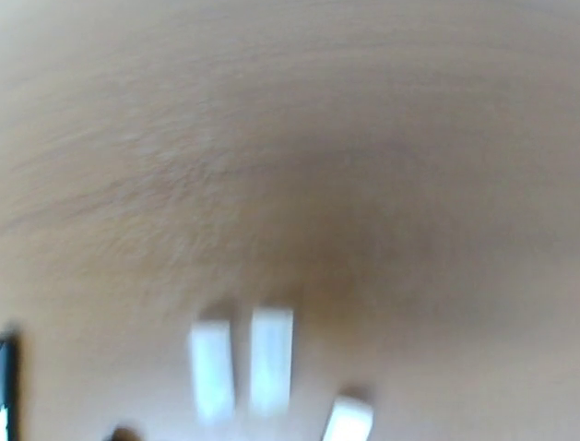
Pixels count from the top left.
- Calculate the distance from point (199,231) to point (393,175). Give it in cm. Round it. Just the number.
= 8
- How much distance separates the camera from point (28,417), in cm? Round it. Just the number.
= 15
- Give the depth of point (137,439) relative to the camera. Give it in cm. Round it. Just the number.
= 15
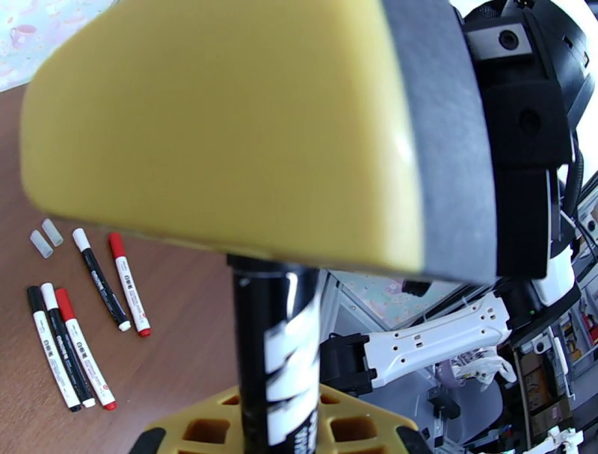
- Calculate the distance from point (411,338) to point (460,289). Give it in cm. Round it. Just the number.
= 36
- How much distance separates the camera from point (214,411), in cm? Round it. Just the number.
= 7
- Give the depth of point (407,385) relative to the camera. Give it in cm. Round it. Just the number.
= 63
